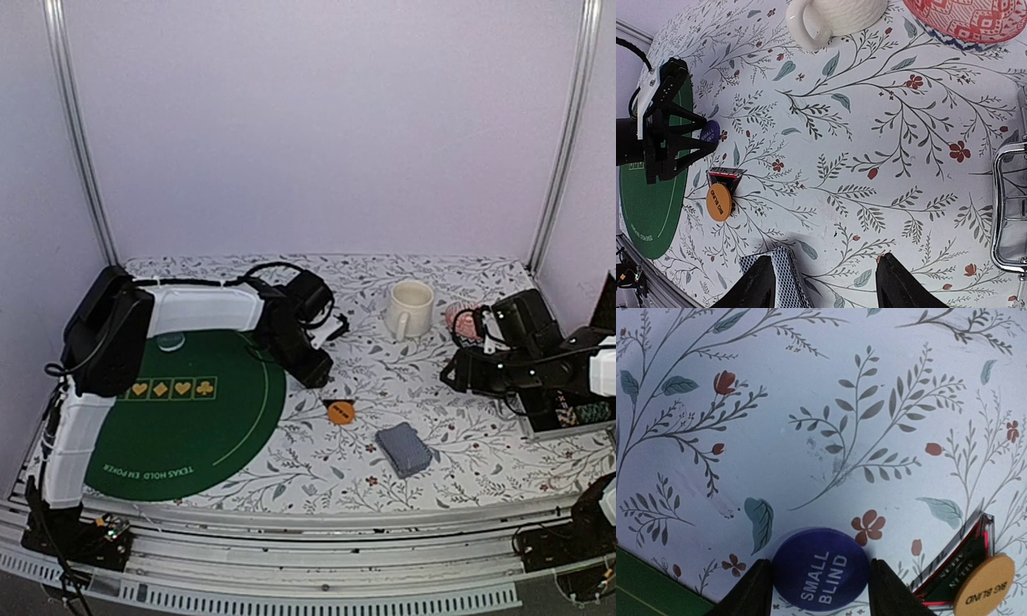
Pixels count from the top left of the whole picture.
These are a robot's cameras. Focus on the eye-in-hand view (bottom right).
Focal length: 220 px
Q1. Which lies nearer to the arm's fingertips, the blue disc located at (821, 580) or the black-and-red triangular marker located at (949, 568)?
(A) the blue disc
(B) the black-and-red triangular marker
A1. (A) the blue disc

